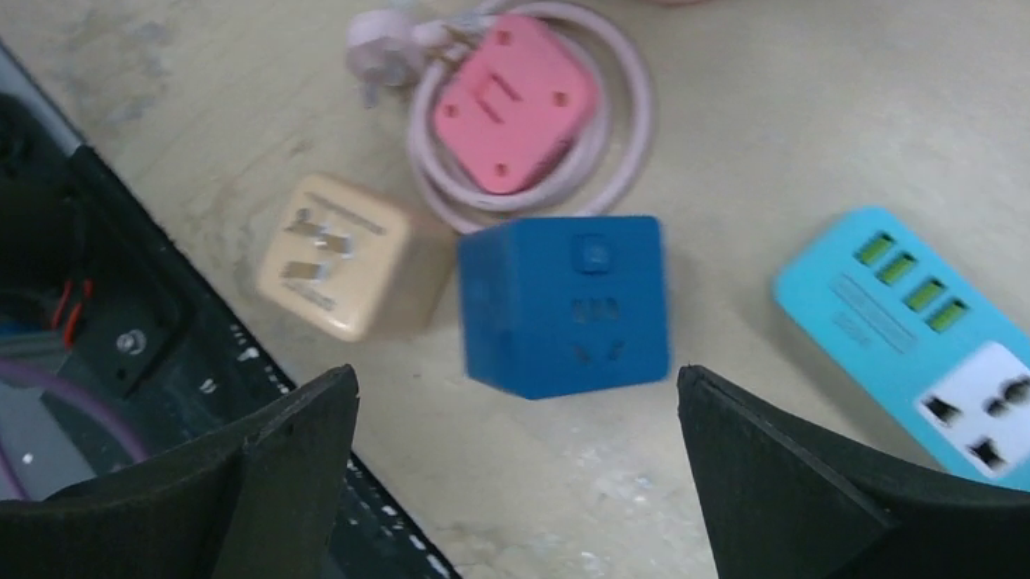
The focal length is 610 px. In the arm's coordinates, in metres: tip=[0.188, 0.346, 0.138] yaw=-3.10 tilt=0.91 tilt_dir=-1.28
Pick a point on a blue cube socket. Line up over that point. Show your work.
Blue cube socket: pixel (561, 274)
Spot straight below the gripper: (567, 362)
Error right in the image ≈ -0.002 m
Error up in the image ≈ 0.028 m
Image right, in the arm's axes = (cos(yaw), sin(yaw)) = (cos(-3.10), sin(-3.10)) = (-0.999, -0.042)
Image up, in the arm's axes = (-sin(yaw), cos(yaw)) = (0.042, -0.999)
Move = error right * image right + error up * image up = -0.002 * (-0.999, -0.042) + 0.028 * (0.042, -0.999) = (0.003, -0.028) m
New position = tip + move = (0.188, 0.346) + (0.003, -0.028) = (0.191, 0.318) m
Length of the move = sqrt(0.003^2 + (-0.028)^2) = 0.028 m
Lined up before moving (within 0.02 m)? 0.028 >= 0.02, so no
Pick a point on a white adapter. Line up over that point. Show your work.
White adapter: pixel (359, 257)
Spot straight below the gripper: (567, 362)
Error right in the image ≈ -0.085 m
Error up in the image ≈ 0.038 m
Image right, in the arm's axes = (cos(yaw), sin(yaw)) = (cos(-3.10), sin(-3.10)) = (-0.999, -0.042)
Image up, in the arm's axes = (-sin(yaw), cos(yaw)) = (0.042, -0.999)
Move = error right * image right + error up * image up = -0.085 * (-0.999, -0.042) + 0.038 * (0.042, -0.999) = (0.087, -0.034) m
New position = tip + move = (0.188, 0.346) + (0.087, -0.034) = (0.275, 0.312) m
Length of the move = sqrt(0.087^2 + (-0.034)^2) = 0.093 m
Lined up before moving (within 0.02 m)? 0.093 >= 0.02, so no
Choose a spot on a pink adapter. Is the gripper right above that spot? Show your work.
Pink adapter: pixel (516, 103)
Spot straight below the gripper: (567, 362)
Error right in the image ≈ -0.031 m
Error up in the image ≈ 0.102 m
Image right, in the arm's axes = (cos(yaw), sin(yaw)) = (cos(-3.10), sin(-3.10)) = (-0.999, -0.042)
Image up, in the arm's axes = (-sin(yaw), cos(yaw)) = (0.042, -0.999)
Move = error right * image right + error up * image up = -0.031 * (-0.999, -0.042) + 0.102 * (0.042, -0.999) = (0.035, -0.101) m
New position = tip + move = (0.188, 0.346) + (0.035, -0.101) = (0.223, 0.245) m
Length of the move = sqrt(0.035^2 + (-0.101)^2) = 0.107 m
Lined up (within 0.02 m)? 0.107 >= 0.02, so no
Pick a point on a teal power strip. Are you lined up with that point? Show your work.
Teal power strip: pixel (959, 375)
Spot straight below the gripper: (567, 362)
Error right in the image ≈ 0.123 m
Error up in the image ≈ -0.005 m
Image right, in the arm's axes = (cos(yaw), sin(yaw)) = (cos(-3.10), sin(-3.10)) = (-0.999, -0.042)
Image up, in the arm's axes = (-sin(yaw), cos(yaw)) = (0.042, -0.999)
Move = error right * image right + error up * image up = 0.123 * (-0.999, -0.042) + (-0.005) * (0.042, -0.999) = (-0.123, 0.000) m
New position = tip + move = (0.188, 0.346) + (-0.123, 0.000) = (0.065, 0.346) m
Length of the move = sqrt((-0.123)^2 + 0.000^2) = 0.123 m
Lined up (within 0.02 m)? 0.123 >= 0.02, so no
